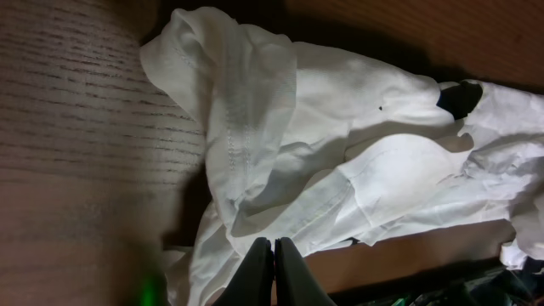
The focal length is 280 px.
Q1. After going 90 millimetres forward, am I still short of the white cloth at pixel x=310, y=111?
A1. No.

Q2. lateral delta fingertips to the white cloth at pixel x=310, y=111
Use millimetres. Digits only. Use signs: + is left.
A2. -19

Q3. What up/down adjustment of the end effector, in its own frame, centers it on the white cloth at pixel x=310, y=111? Use millimetres. Digits only. Positive means down.
A3. -30

